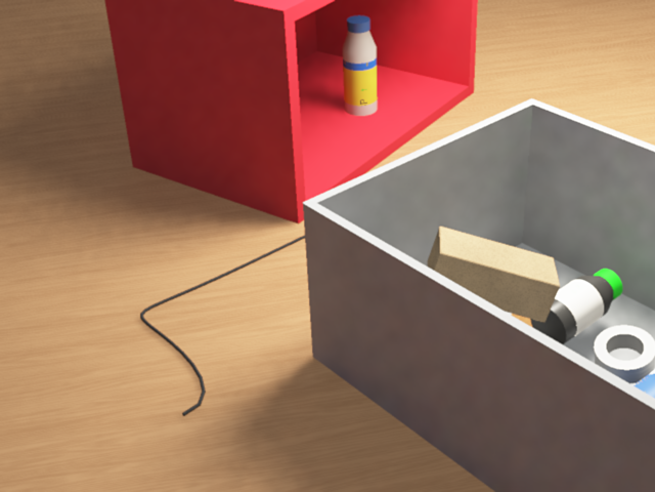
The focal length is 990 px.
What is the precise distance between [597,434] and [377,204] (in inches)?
12.54

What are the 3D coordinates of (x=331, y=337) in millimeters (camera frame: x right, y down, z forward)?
(3, 84, 907)

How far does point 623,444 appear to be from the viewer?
0.657 metres

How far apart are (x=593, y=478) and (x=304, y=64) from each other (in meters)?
0.954

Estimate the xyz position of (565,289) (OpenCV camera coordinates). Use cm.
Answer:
(22.0, 4.0, 91.5)

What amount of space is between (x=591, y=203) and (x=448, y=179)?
5.94 inches

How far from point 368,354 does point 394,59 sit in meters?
0.714

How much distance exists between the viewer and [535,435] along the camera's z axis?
727 mm

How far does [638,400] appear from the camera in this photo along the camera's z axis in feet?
2.071

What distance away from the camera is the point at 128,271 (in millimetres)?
1085

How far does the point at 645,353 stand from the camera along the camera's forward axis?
0.840 meters

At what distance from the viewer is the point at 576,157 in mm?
984

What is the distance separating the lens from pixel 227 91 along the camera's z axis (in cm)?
111.8

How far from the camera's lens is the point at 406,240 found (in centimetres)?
95.8

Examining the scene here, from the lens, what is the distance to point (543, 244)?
1068mm

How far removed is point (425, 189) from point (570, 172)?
0.532 feet

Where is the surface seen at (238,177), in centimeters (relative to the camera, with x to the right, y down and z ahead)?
(-10.5, -8.0, 117.6)

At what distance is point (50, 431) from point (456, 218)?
0.436 m
